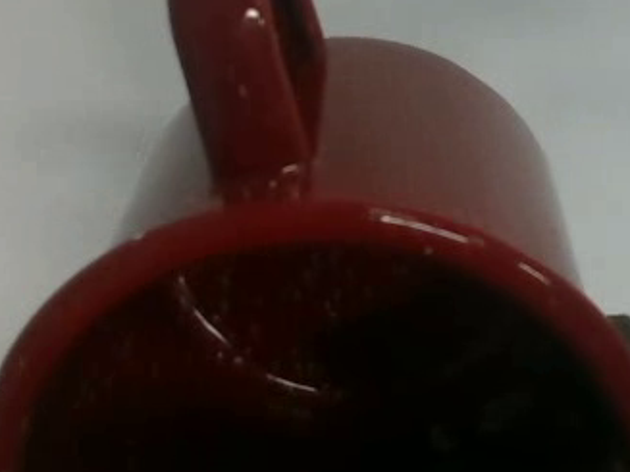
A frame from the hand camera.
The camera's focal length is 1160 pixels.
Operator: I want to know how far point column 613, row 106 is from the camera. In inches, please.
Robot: 11.3
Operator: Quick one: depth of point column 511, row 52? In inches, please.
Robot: 11.4
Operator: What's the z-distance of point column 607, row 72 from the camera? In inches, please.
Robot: 11.2
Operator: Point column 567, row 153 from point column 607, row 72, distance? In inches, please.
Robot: 0.9
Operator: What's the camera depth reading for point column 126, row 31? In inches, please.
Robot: 12.2
